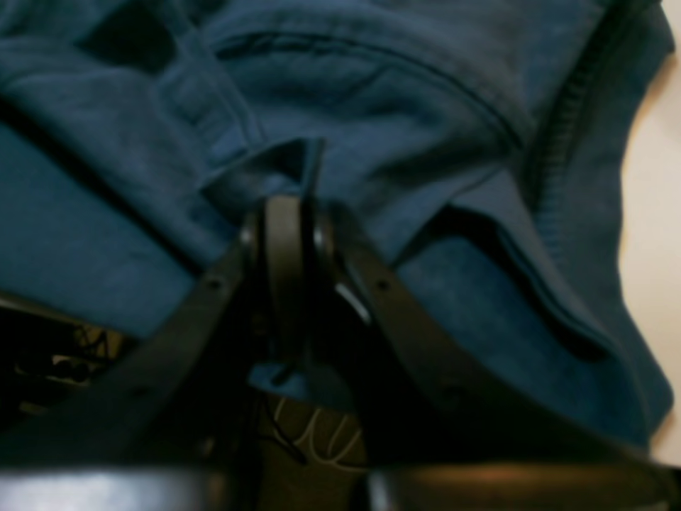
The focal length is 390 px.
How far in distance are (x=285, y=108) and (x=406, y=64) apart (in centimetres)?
4.1

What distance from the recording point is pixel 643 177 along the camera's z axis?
15.1 centimetres

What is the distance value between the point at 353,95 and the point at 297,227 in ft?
0.176

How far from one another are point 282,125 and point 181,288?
0.064 metres

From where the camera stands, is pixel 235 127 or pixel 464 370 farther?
pixel 235 127

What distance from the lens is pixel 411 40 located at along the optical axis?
117mm

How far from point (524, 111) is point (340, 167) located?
5.8 cm

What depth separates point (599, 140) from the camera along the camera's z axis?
0.492 feet

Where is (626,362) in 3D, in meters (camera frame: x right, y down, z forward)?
(0.076, 0.028, 0.111)

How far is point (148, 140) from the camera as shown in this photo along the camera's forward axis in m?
0.128

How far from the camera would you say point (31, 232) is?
0.123 m

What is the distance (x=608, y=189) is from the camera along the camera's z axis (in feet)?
0.483

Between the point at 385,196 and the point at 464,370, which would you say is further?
the point at 385,196

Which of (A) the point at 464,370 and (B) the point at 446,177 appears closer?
(A) the point at 464,370

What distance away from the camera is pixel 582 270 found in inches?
5.35

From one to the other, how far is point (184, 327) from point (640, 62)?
18.9 cm

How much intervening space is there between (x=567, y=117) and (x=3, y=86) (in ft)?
0.645

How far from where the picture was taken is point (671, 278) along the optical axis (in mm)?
142

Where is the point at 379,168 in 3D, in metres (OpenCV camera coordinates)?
(0.011, -0.026, 0.119)

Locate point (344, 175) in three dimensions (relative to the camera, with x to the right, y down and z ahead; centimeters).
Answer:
(0.1, -2.4, 11.8)

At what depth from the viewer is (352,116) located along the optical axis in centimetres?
12.8
